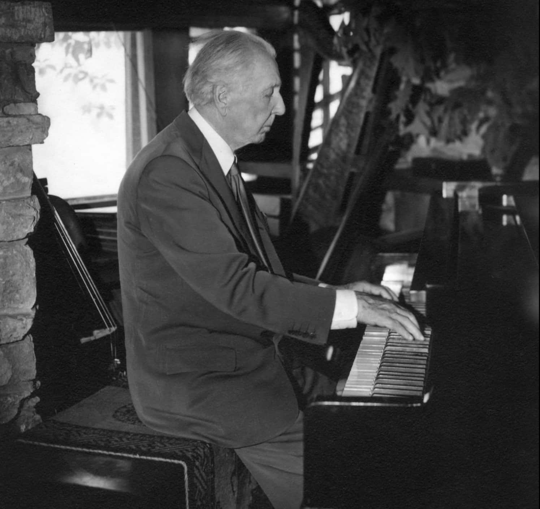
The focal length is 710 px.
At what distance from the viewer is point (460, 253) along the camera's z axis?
2.35 m

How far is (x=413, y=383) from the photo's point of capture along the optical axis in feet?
6.17

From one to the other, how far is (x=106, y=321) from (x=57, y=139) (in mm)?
1411

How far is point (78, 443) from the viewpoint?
7.38ft

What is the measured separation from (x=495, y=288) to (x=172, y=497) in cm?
113

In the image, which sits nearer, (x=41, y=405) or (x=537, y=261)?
(x=537, y=261)

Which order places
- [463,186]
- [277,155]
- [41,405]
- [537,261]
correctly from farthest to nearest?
[277,155]
[463,186]
[41,405]
[537,261]

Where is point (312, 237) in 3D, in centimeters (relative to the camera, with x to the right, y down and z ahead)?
(30, -12, 500)

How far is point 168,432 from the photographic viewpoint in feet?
7.03

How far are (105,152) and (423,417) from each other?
320 cm

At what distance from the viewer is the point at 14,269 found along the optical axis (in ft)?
8.19

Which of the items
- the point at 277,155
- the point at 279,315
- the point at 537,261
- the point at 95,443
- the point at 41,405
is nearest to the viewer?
the point at 537,261

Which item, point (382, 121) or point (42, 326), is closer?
point (42, 326)

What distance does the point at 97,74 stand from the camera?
4297mm

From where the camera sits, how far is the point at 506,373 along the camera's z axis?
1550 mm

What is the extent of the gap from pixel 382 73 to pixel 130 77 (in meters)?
1.72

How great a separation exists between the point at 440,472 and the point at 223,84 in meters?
1.19

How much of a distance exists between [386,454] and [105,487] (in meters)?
0.93

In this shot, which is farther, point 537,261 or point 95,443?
point 95,443

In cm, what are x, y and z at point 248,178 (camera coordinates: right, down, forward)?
(-20, -71, 672)

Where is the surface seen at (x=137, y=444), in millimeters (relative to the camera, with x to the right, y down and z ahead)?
(-413, 590, 2205)

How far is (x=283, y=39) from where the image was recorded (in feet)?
21.0

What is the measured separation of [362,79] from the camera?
494cm
